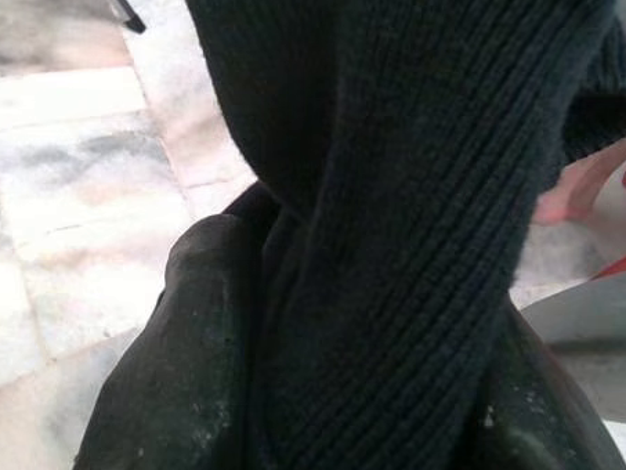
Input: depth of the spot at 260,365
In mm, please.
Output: Roughly 63 millimeters
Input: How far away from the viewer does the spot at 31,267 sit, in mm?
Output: Roughly 793 millimeters
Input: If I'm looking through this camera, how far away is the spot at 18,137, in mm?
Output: Roughly 890 millimeters
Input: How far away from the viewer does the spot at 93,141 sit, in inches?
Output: Roughly 35.9 inches
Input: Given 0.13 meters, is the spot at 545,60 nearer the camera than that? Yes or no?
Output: Yes
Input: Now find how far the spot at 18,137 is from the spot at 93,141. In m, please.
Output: Roughly 0.122 meters
